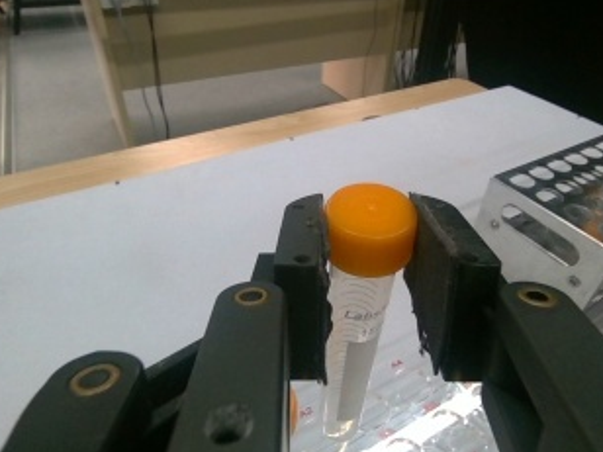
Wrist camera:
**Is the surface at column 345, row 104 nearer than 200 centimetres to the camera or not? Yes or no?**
yes

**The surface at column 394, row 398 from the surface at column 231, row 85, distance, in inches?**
About 94.2 inches.

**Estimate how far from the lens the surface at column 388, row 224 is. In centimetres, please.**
The camera is 9.9 centimetres from the surface at column 388, row 224.

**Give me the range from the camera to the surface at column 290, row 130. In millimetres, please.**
Maybe 560 millimetres.

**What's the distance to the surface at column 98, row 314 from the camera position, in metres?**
Roughly 0.303 metres.

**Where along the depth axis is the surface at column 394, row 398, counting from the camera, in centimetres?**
Somewhere near 18.3 centimetres.

